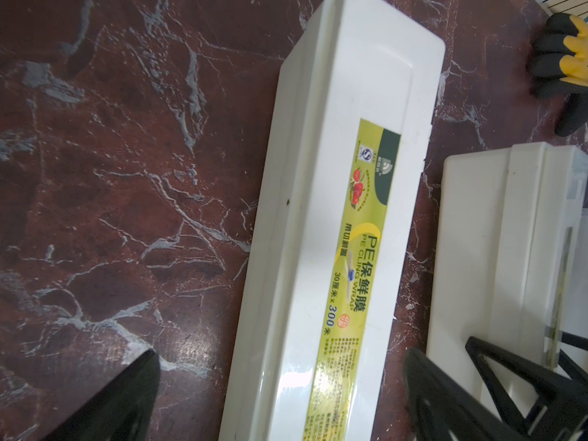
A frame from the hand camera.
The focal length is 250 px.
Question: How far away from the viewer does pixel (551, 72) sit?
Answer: 33.6 centimeters

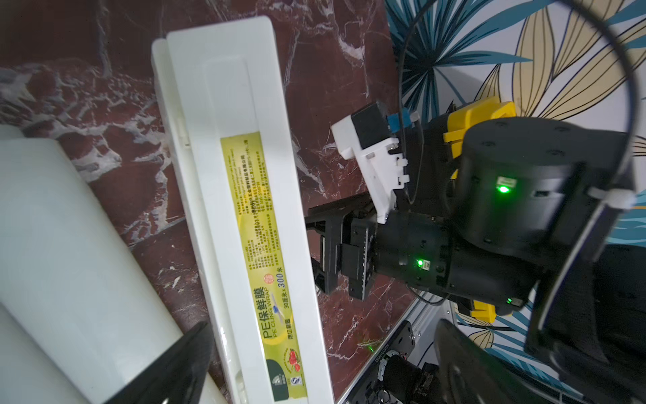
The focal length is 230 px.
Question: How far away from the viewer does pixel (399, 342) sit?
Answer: 48.6 centimeters

